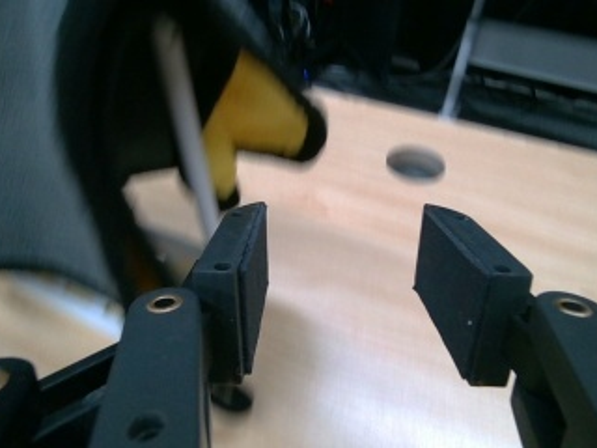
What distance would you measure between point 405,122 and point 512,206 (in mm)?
135

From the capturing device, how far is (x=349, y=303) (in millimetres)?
241

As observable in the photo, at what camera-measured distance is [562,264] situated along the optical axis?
0.853ft

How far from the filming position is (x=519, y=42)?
132.4cm

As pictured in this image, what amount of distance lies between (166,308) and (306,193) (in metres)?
0.249

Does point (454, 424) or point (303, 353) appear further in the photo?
point (303, 353)

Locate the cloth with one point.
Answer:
(0, 120)

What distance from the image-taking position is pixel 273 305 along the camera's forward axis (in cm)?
24.1

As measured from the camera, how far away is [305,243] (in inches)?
10.88

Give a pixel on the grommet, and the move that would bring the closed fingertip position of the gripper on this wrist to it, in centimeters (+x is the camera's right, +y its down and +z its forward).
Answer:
(416, 163), offset (8.8, -6.0, 22.9)

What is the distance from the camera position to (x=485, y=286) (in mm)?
73

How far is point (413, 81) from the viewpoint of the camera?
6.079 ft

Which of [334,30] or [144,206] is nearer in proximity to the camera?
[144,206]

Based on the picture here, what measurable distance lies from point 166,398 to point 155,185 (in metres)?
0.292

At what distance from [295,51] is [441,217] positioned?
1.854 meters

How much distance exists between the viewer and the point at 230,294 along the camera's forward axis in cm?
7.3

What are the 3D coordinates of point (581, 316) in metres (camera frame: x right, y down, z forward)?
(0.046, 0.015, 0.063)

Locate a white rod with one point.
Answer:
(187, 131)

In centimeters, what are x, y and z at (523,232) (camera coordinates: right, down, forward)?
(15.9, 0.6, 28.1)
